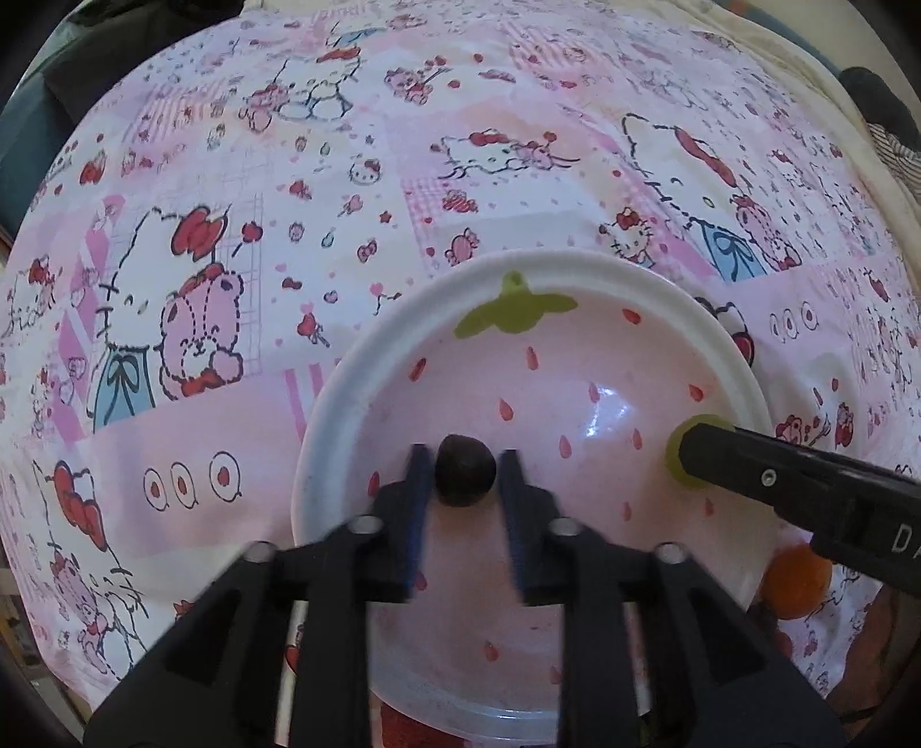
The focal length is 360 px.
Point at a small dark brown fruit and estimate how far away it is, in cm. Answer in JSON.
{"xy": [465, 472], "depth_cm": 11.2}
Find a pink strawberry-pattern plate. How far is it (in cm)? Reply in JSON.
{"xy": [438, 323], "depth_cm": 12.7}
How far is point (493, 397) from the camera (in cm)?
13.8
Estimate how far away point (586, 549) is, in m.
0.07
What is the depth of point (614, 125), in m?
0.18
